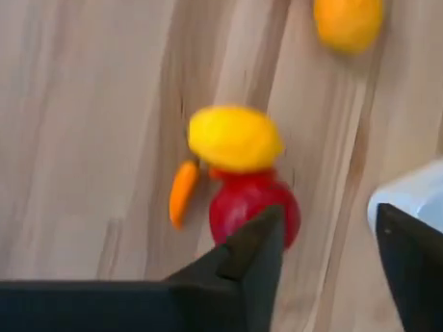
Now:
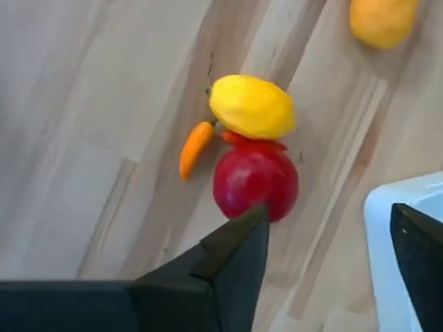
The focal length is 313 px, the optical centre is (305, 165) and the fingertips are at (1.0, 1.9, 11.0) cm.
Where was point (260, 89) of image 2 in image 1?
[239, 120]
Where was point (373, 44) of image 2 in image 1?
[344, 48]
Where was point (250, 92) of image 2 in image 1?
[230, 125]
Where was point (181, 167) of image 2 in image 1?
[172, 215]
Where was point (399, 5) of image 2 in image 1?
[363, 5]
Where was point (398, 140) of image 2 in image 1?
[387, 139]
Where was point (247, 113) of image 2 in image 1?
[232, 147]
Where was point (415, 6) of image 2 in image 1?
[379, 3]
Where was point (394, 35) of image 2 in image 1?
[363, 35]
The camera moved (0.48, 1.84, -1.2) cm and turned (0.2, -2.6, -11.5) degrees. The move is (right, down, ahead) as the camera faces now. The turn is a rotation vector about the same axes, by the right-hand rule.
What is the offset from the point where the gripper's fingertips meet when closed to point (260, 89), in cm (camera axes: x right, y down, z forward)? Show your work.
Match in image 1: (239, 120)
Lens distortion: small
Corrected for the turn = (239, 120) rotated by (-0.2, 2.6, 11.5) degrees = (264, 111)
Shift in y = 111 - 89 = 22 px
Pixels from centre = 111 - 165 = -54 px
Depth = (focal length * move down - pixels from centre * move ahead) / shift = (313 * 1.84 - (-54) * (-1.2)) / 22 = (575.92 - 64.8) / 22 = 511.12 / 22 = 23.2 cm
Right of the camera = (x - centre x) * depth / focal length = (260 - 305) * 23.2 / 313 = -3.3 cm
Down from the camera = (y - centre y) * depth / focal length = (89 - 165) * 23.2 / 313 = -5.6 cm
Offset = (right, down, depth) - fingertips = (-3.3, -5.6, 23.2) - (1.0, 1.9, 11.0) = (-4.3, -7.5, 12.2) cm
Would closing now pinch that exact spot? no
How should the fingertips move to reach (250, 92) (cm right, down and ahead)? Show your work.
Match in image 1: (230, 125)
Lens distortion: small
Corrected for the turn = (230, 125) rotated by (-0.2, 2.6, 11.5) degrees = (254, 114)
Shift in y = 114 - 92 = 22 px
Pixels from centre = 114 - 165 = -51 px
Depth = (focal length * move down - pixels from centre * move ahead) / shift = (313 * 1.84 - (-51) * (-1.2)) / 22 = (575.92 - 61.2) / 22 = 514.72 / 22 = 23.4 cm
Right of the camera = (x - centre x) * depth / focal length = (250 - 305) * 23.4 / 313 = -4.1 cm
Down from the camera = (y - centre y) * depth / focal length = (92 - 165) * 23.4 / 313 = -5.5 cm
Offset = (right, down, depth) - fingertips = (-4.1, -5.5, 23.4) - (1.0, 1.9, 11.0) = (-5.1, -7.4, 12.4) cm
Would closing now pinch that exact spot? no
